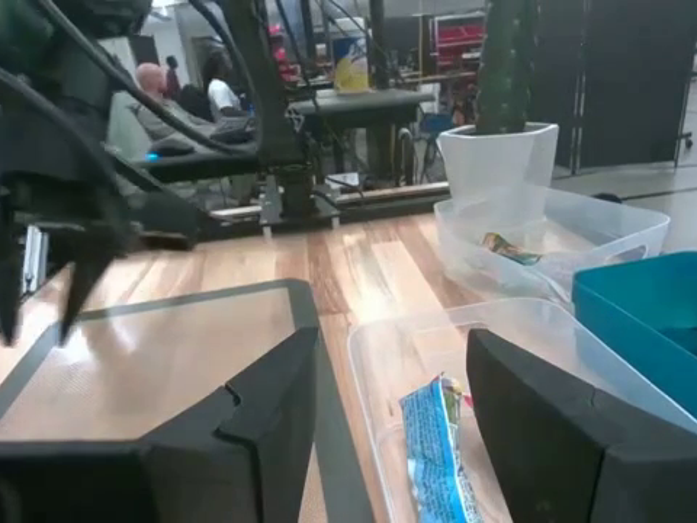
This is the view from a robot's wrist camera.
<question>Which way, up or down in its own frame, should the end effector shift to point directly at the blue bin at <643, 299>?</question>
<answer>down</answer>
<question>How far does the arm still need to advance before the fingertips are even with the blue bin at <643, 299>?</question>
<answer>around 10.4 in</answer>
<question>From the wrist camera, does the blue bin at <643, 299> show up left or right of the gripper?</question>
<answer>right</answer>
